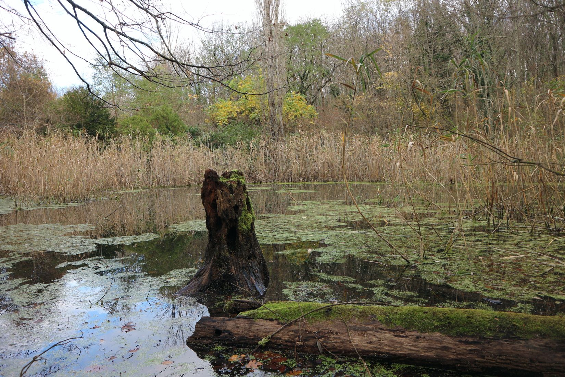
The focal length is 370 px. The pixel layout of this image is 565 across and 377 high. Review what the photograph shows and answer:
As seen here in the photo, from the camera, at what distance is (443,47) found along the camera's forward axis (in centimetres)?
1229

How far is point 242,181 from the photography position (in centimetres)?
222

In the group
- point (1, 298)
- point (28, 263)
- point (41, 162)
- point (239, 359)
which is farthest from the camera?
point (41, 162)

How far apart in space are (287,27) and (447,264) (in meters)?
17.4

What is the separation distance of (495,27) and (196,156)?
8058 mm

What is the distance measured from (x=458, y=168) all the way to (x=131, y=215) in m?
4.01

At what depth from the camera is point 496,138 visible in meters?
3.45

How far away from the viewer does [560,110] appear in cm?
229

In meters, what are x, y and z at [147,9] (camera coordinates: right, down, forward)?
(-1.00, -1.32, 2.76)

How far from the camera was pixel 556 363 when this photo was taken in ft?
3.52

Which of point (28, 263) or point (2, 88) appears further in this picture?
point (2, 88)

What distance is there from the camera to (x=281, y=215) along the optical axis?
4391mm

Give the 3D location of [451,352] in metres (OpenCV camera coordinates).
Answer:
(0.54, 0.52, 1.19)

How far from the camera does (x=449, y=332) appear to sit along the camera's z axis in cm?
123

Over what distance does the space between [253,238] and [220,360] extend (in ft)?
2.98

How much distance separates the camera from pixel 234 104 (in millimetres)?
16641

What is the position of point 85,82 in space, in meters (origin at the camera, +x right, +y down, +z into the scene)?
(-1.56, -0.84, 2.96)

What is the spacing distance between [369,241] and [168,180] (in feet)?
22.2

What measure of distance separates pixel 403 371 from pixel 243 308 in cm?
79

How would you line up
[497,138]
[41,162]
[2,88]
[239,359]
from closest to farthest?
[239,359] < [497,138] < [41,162] < [2,88]

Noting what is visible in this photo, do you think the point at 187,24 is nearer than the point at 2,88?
Yes

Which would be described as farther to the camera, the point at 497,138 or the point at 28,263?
the point at 497,138

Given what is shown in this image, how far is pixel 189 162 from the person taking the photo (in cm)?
903
